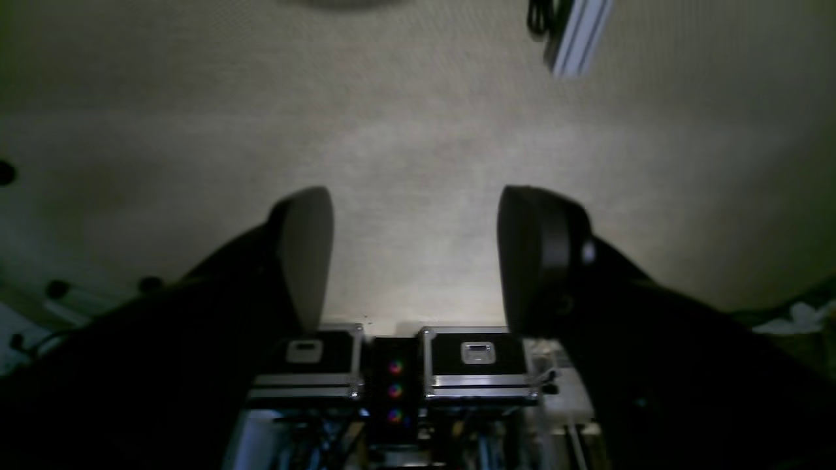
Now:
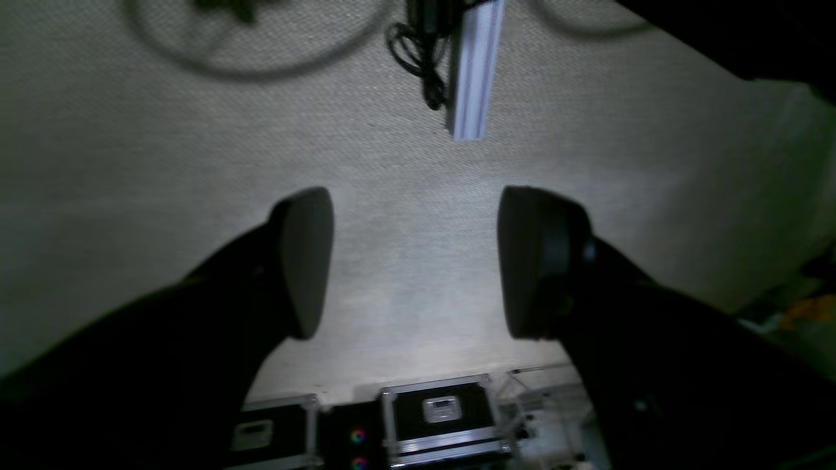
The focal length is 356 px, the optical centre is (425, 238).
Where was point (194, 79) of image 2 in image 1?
out of view
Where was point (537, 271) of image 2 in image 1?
on the gripper
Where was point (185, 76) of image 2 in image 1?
out of view
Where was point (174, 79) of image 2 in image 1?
out of view
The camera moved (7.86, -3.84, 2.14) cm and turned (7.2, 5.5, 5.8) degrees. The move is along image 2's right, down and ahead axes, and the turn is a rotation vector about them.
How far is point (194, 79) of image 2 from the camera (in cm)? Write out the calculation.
Same point in image 1: out of view, so can't triangulate
Depth by eye ≈ 52.8 cm
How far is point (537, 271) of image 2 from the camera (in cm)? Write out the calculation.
Same point in image 1: it moves with the camera, so can't triangulate
Depth by eye ≈ 8.0 cm
